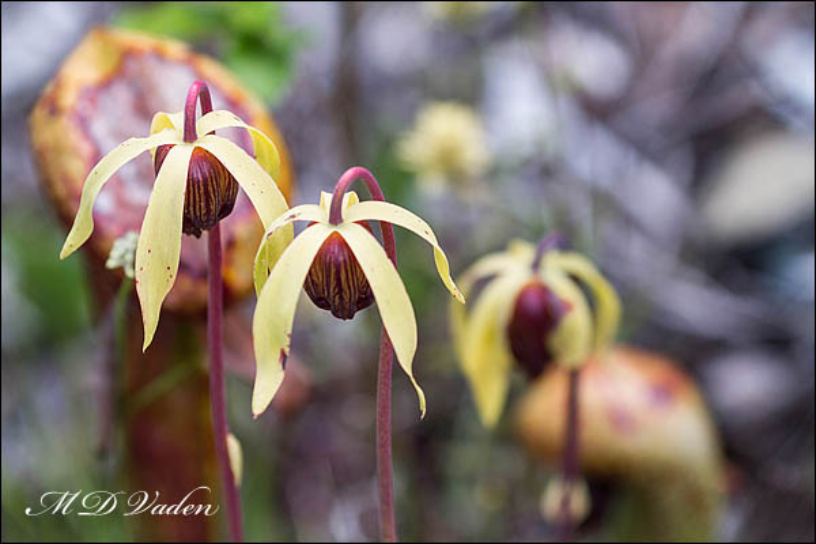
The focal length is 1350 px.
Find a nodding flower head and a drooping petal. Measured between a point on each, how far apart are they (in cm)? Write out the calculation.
Nodding flower head: pixel (185, 193), depth ≈ 28.5 cm
Drooping petal: pixel (162, 237), depth ≈ 27.8 cm
Gap in the image plane ≈ 1.0 cm
Depth gap = 28.5 - 27.8 = 0.7 cm
Straight-line distance = √(gap in the image plane² + depth gap²) = √(1.0² + 0.7²) = 1.2 cm
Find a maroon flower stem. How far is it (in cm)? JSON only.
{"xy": [216, 329], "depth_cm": 30.6}
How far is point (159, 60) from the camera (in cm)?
40.1
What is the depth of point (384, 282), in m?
0.27
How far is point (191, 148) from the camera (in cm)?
28.2
